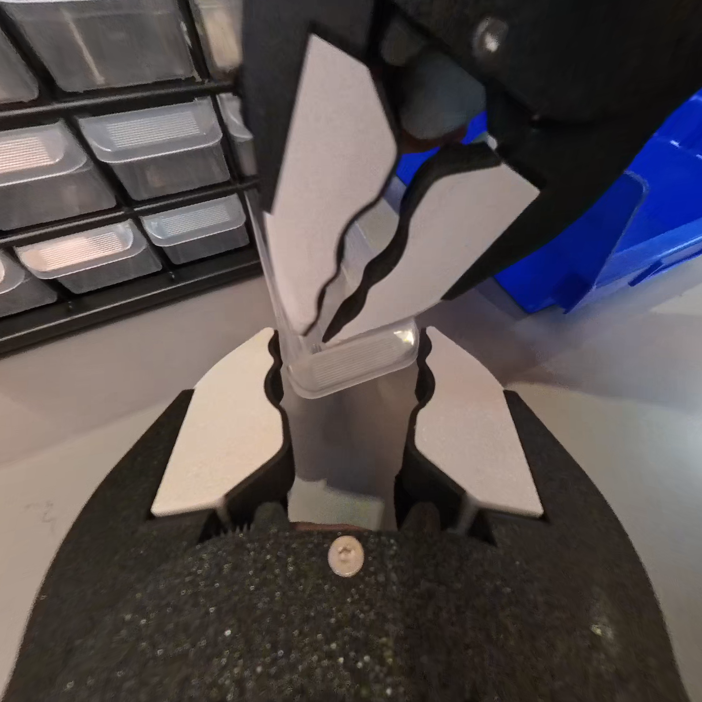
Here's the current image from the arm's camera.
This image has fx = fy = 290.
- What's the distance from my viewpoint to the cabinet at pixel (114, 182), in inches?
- 5.8 inches.
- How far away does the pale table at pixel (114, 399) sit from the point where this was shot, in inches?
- 6.8 inches.
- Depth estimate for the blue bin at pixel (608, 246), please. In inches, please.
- 5.8 inches.
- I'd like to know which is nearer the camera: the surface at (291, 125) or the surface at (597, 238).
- The surface at (291, 125).
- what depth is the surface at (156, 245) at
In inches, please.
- 7.1 inches.
